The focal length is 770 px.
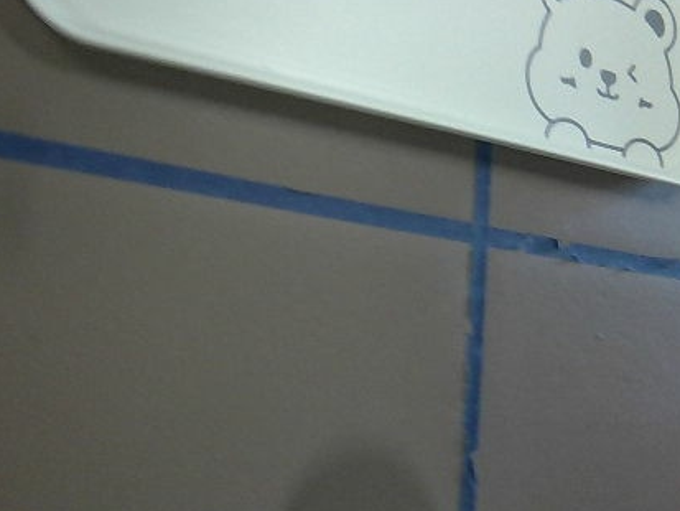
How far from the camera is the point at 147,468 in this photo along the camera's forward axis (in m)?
0.30

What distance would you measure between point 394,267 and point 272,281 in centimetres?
6.1

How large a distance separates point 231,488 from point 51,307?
0.10 metres

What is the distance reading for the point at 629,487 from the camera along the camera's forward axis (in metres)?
0.41

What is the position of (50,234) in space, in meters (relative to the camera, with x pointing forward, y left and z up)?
(0.284, 0.109, 0.008)

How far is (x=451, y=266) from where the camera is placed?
1.209 ft

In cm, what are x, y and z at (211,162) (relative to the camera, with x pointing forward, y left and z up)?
(31.4, 5.3, 3.9)

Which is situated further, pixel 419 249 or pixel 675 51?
pixel 675 51

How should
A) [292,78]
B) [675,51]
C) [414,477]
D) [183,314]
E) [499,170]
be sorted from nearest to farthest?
[183,314] < [292,78] < [414,477] < [499,170] < [675,51]

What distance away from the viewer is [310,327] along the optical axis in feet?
1.09

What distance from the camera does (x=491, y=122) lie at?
1.248ft

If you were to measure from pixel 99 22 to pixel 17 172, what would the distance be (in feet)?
0.22

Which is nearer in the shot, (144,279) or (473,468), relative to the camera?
(144,279)

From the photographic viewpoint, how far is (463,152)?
14.74 inches

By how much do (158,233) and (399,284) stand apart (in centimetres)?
11.4

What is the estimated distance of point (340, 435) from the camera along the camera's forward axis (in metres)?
0.34

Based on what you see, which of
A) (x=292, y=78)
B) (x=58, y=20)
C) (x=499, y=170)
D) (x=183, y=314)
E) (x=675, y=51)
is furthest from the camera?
(x=675, y=51)

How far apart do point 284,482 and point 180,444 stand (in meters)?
0.05

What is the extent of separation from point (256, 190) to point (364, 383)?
0.323ft

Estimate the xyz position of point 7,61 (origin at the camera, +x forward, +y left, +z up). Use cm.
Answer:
(27.8, 12.4, 7.2)

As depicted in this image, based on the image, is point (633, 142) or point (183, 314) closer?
point (183, 314)

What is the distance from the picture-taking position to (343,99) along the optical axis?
13.13 inches

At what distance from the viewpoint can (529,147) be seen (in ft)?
1.25
